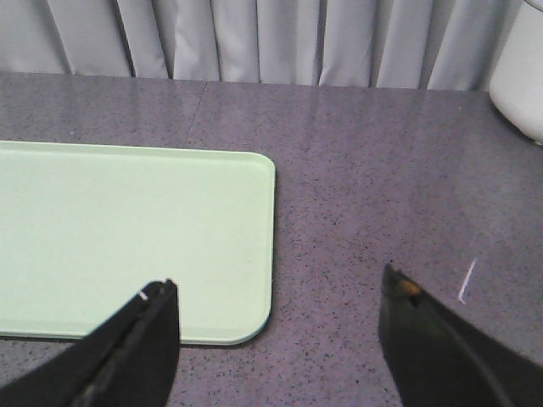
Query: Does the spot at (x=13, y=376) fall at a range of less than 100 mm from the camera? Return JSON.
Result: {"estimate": false}
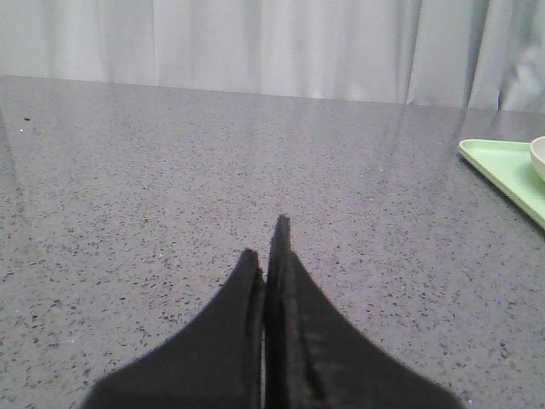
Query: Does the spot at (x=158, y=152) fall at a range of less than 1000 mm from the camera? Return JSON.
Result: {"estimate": true}
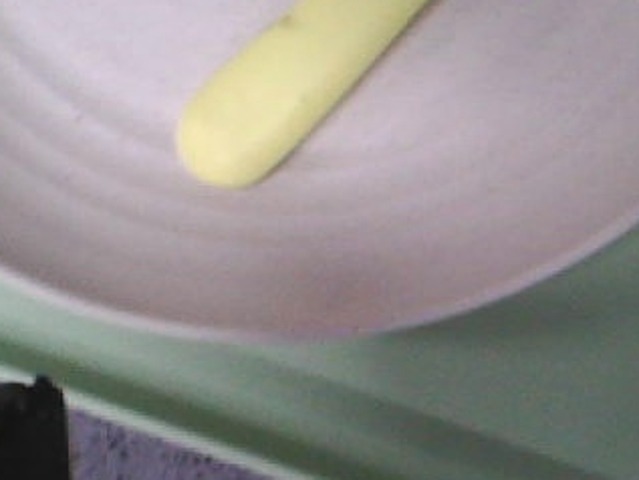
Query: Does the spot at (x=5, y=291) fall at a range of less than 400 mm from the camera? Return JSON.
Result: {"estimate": true}
